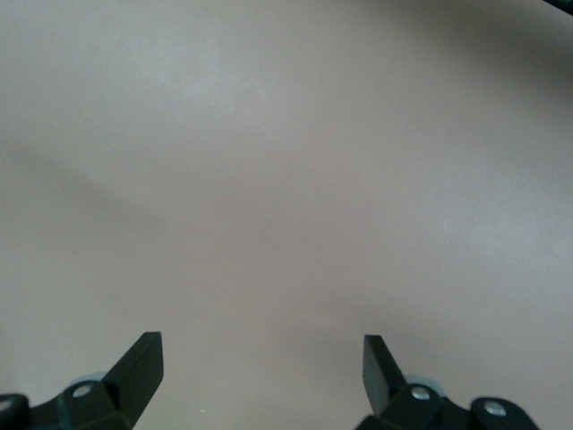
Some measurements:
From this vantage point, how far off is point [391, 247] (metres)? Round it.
0.52
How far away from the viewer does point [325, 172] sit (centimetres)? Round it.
52
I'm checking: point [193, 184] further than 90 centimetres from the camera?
Nope
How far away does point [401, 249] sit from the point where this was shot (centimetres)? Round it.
52
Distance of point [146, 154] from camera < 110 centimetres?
Yep
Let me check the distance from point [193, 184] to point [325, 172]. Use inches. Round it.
8
